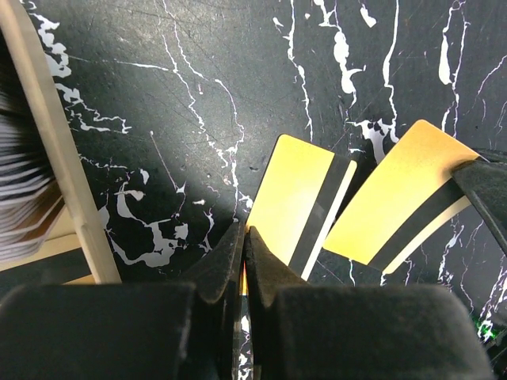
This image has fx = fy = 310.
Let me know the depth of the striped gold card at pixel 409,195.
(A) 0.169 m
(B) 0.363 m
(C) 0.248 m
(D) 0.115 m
A
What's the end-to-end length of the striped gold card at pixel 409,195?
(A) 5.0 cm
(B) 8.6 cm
B
